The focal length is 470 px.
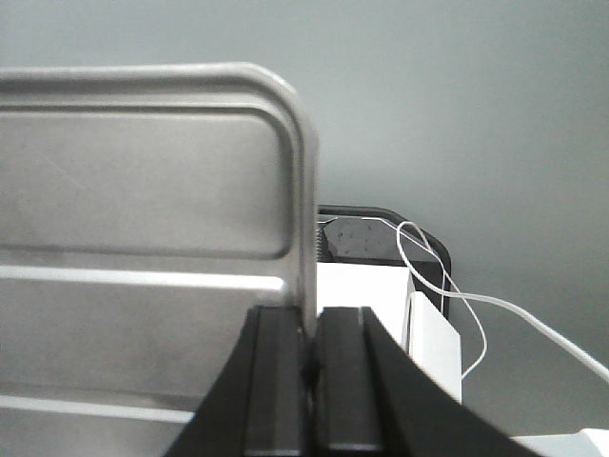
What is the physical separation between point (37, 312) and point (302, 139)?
9.9cm

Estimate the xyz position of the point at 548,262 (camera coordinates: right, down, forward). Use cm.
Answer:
(49.7, 10.0, 96.4)

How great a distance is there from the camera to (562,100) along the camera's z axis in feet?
3.098

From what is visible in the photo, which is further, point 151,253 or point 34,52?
point 34,52

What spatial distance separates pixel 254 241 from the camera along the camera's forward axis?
4.95 inches

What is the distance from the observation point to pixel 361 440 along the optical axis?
0.078 meters

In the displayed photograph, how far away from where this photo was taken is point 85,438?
15.5 cm

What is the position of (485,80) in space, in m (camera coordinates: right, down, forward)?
(0.362, -0.265, 0.944)

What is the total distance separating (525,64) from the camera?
0.929m

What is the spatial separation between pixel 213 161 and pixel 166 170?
0.013m

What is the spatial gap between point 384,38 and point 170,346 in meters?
0.932

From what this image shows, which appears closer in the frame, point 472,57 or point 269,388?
point 269,388

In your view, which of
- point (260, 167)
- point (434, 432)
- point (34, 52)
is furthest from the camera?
point (34, 52)

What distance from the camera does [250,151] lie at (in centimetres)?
11.7

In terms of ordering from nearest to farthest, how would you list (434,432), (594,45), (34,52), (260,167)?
(434,432), (260,167), (594,45), (34,52)

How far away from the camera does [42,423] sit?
6.19 inches

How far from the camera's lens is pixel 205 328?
0.137 metres

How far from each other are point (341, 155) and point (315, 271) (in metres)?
0.921

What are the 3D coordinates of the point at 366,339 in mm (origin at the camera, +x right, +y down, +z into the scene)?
(14, 27, 102)

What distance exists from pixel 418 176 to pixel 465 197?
101 mm

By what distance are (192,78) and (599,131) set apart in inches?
41.07

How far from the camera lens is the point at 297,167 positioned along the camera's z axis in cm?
11.7

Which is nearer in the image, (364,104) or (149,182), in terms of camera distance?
(149,182)
